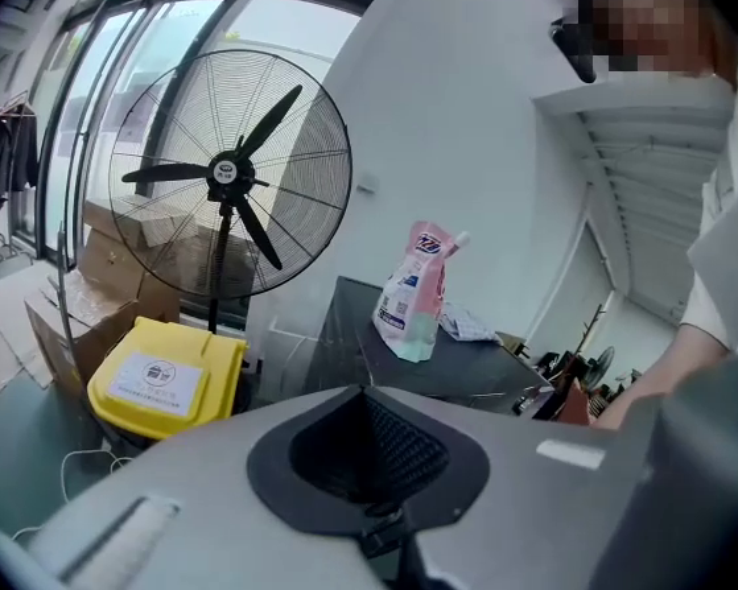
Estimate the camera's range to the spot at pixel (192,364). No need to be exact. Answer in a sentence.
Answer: Its depth is about 41cm.
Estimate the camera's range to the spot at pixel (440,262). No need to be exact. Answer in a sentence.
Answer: Its depth is about 32cm.
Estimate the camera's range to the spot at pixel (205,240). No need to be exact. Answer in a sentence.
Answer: Its depth is about 52cm.
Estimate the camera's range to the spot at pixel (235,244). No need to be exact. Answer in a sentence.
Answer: Its depth is about 57cm.
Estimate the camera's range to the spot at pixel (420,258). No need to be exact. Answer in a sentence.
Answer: Its depth is about 36cm.
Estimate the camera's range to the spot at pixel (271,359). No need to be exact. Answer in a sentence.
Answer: Its depth is about 92cm.
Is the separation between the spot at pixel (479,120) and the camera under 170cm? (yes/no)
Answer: Yes
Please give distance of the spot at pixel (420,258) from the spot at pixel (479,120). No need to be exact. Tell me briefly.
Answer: Estimated: 107cm.
